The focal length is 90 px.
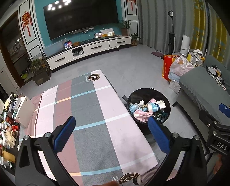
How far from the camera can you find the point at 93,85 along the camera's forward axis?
0.537 m

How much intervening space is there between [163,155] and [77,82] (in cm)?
89.8

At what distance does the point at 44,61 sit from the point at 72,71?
81.9 centimetres

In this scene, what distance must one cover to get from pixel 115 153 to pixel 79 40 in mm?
2152

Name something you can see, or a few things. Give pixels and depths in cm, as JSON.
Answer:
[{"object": "tablecloth", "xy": [86, 109], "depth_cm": 41.8}]

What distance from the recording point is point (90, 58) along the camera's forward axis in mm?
1829

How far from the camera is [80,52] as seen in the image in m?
1.710

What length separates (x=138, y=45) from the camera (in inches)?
87.55

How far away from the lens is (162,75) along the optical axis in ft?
3.844

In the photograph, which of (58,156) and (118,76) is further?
(118,76)

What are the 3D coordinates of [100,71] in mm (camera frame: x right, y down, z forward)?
(-80, -152, 638)

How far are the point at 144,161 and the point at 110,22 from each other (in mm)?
2374

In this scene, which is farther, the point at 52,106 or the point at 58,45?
the point at 58,45

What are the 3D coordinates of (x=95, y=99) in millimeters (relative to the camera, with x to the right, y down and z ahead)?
(-84, 37, 457)

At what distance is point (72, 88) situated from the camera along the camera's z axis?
0.539 metres

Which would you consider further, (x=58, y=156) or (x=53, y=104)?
(x=53, y=104)

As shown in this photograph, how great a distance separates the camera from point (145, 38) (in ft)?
6.874

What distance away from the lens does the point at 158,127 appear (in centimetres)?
7.9
